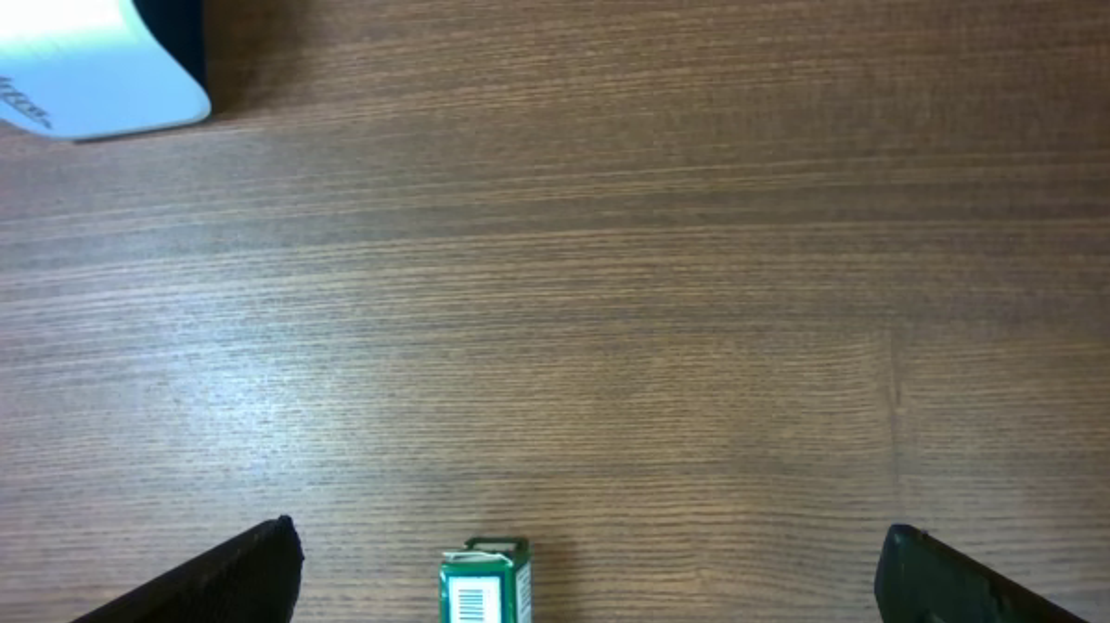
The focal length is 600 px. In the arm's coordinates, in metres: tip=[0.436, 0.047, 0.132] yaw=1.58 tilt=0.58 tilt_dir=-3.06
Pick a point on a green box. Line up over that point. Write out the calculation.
Green box: pixel (489, 568)
Where the gripper would land: (605, 474)
Gap right in the image ≈ -0.038 m
Gap up in the image ≈ -0.029 m
Image right, in the arm's axes = (cos(yaw), sin(yaw)) = (cos(1.58), sin(1.58)) = (-0.009, 1.000)
Image up, in the arm's axes = (-sin(yaw), cos(yaw)) = (-1.000, -0.009)
Move = gap right · image right + gap up · image up = -0.038 · (-0.009, 1.000) + (-0.029) · (-1.000, -0.009) = (0.029, -0.038) m
Target = tip + move = (0.436, 0.047) + (0.029, -0.038) = (0.465, 0.009) m
Length of the move = √(0.029² + (-0.038)²) = 0.048 m
Lined up already (within 0.02 m)? 0.048 ≥ 0.02, so no
